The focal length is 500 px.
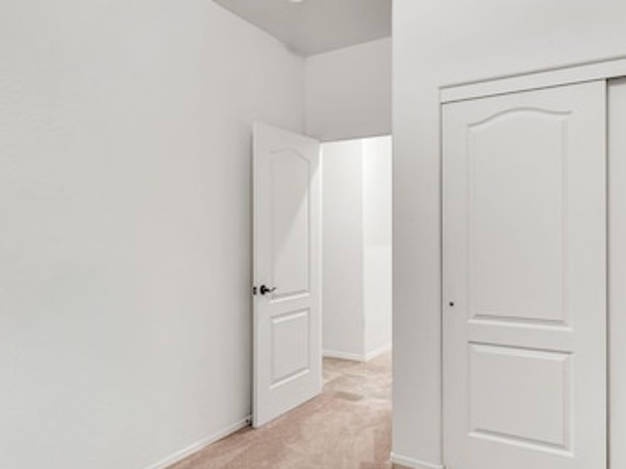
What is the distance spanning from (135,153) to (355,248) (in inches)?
113

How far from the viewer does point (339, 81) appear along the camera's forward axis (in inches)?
154

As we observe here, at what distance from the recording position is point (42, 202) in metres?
2.24

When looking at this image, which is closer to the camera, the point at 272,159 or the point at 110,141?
the point at 110,141

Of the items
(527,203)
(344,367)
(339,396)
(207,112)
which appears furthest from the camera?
(344,367)

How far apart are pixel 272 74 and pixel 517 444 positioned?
283 cm

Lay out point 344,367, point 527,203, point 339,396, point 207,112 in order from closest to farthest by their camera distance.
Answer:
point 527,203 → point 207,112 → point 339,396 → point 344,367

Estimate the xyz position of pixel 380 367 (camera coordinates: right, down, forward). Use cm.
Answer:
(65, 126, 481)

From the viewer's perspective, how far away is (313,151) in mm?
3890

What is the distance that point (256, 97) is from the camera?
3516mm

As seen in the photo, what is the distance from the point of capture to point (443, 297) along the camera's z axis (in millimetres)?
2693

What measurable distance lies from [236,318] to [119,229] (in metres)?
1.09

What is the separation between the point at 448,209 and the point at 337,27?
65.1 inches

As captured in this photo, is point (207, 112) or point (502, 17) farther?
point (207, 112)

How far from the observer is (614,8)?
7.31 ft

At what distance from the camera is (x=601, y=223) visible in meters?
2.29

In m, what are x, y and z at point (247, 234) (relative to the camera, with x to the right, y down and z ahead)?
(-0.45, 0.00, 3.45)

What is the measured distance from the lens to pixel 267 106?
3.62 m

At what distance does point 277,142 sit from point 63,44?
151 centimetres

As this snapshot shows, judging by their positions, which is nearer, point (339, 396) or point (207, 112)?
point (207, 112)

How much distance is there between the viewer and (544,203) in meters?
2.43

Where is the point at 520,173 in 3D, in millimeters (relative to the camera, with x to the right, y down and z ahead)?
(1038, -307, 2490)

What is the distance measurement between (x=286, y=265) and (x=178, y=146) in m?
1.16
